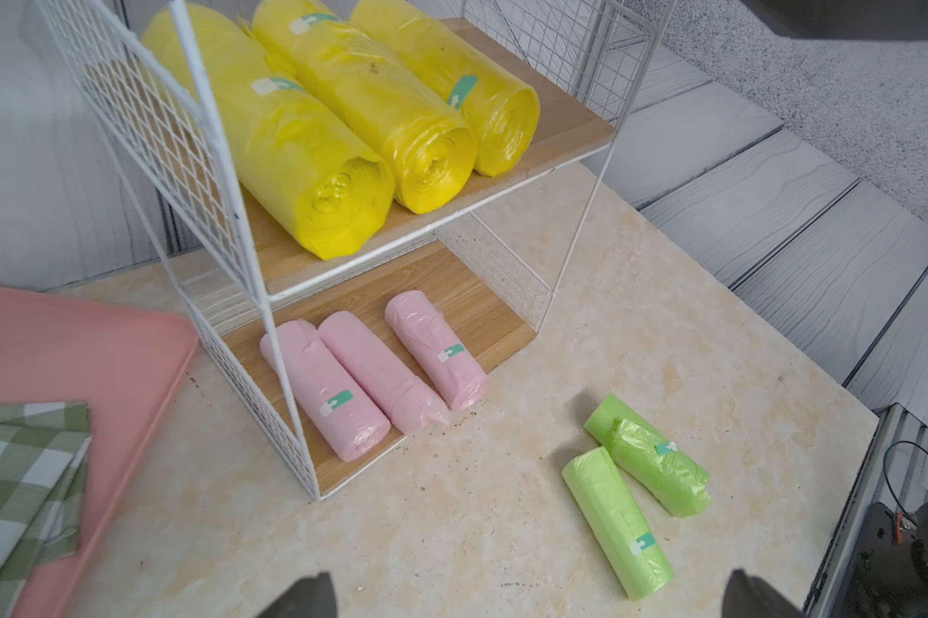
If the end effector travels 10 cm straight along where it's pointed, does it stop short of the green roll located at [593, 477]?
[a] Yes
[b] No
[a] Yes
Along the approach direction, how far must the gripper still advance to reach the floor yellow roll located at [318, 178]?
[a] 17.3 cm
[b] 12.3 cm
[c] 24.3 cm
[b] 12.3 cm
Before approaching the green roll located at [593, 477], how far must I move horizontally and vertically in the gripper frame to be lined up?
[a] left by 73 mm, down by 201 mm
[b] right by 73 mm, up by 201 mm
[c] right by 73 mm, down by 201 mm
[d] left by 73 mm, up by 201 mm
[c] right by 73 mm, down by 201 mm
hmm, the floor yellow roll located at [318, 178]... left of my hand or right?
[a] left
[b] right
[a] left
